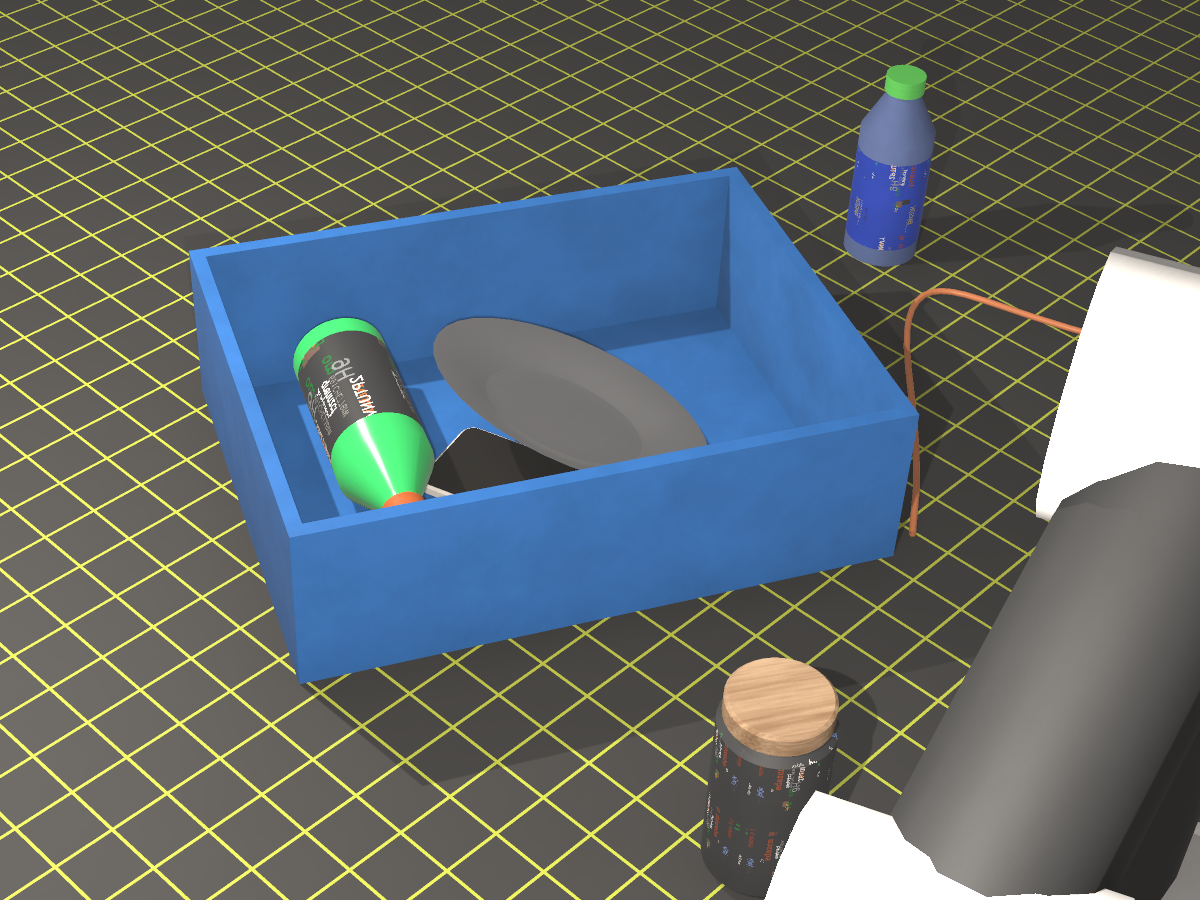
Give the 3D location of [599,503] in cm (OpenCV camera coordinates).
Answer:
(0.0, 3.2, 124.5)

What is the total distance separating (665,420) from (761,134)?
0.415 meters

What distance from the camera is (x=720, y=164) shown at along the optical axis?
1734 millimetres

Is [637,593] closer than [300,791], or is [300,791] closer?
[300,791]

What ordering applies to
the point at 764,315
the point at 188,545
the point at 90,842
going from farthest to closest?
the point at 764,315 → the point at 188,545 → the point at 90,842

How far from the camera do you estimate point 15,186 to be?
5.446ft

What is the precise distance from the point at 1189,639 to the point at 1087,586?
36 millimetres

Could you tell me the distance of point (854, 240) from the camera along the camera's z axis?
162.8cm

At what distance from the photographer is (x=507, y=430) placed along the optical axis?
52.41 inches

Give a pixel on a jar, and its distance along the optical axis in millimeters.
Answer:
[765, 767], 1073 millimeters

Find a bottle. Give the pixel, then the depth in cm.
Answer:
(363,414), 135.0 cm

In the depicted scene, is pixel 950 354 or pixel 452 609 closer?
pixel 452 609

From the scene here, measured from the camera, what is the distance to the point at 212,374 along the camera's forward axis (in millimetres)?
1391

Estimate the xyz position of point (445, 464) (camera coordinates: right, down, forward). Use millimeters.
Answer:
(-105, 10, 1402)

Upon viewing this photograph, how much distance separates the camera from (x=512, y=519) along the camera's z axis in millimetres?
1228

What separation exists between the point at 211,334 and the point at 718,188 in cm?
38.8

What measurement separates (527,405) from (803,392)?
194mm

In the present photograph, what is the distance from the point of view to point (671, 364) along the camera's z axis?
4.964 ft

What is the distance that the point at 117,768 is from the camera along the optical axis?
47.11 inches
